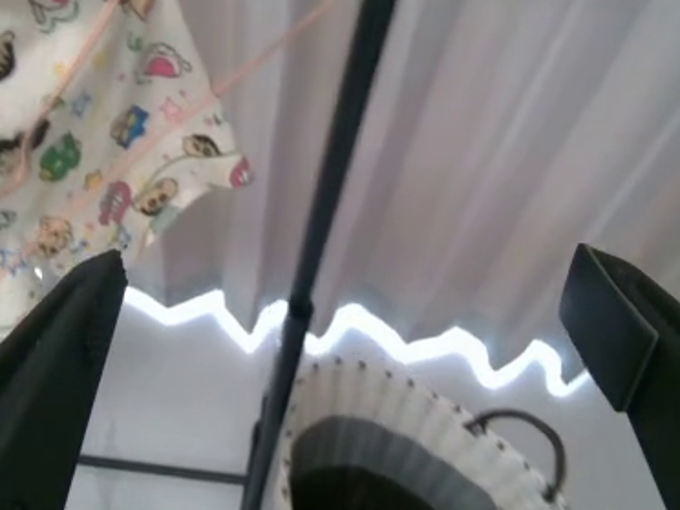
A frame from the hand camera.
Which one's further back, point [273, 2] or point [170, 169]? point [273, 2]
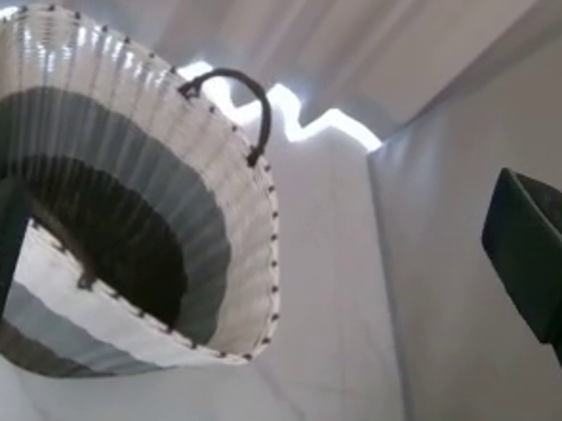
Which one's further back, point [132, 191] or point [498, 307]? point [498, 307]
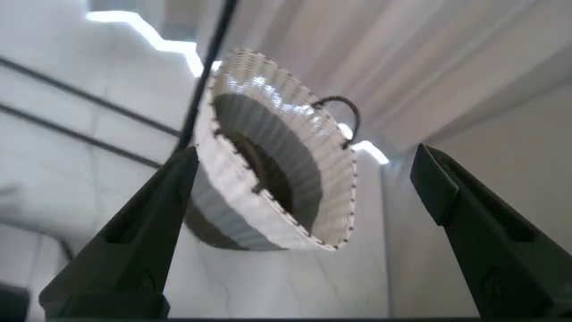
Which one's further back, point [231, 223] or point [116, 180]? point [116, 180]
